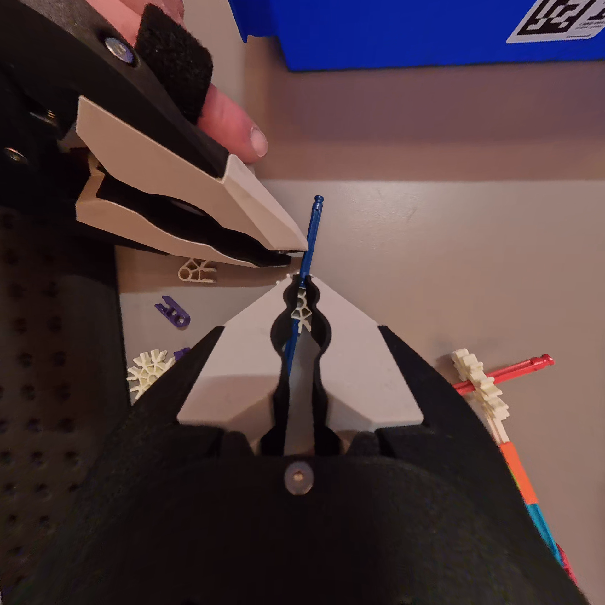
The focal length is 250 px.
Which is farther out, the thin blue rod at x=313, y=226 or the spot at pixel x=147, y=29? The thin blue rod at x=313, y=226 is the farther one.
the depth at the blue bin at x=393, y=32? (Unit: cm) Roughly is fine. 13 cm or so.
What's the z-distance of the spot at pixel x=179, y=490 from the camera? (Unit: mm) 47 mm from the camera.
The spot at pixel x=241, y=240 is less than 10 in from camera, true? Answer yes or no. Yes.
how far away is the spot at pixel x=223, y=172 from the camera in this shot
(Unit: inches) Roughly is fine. The spot at pixel x=223, y=172 sits about 4 in away.
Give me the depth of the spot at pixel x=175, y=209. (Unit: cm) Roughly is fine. I'd estimate 12 cm.
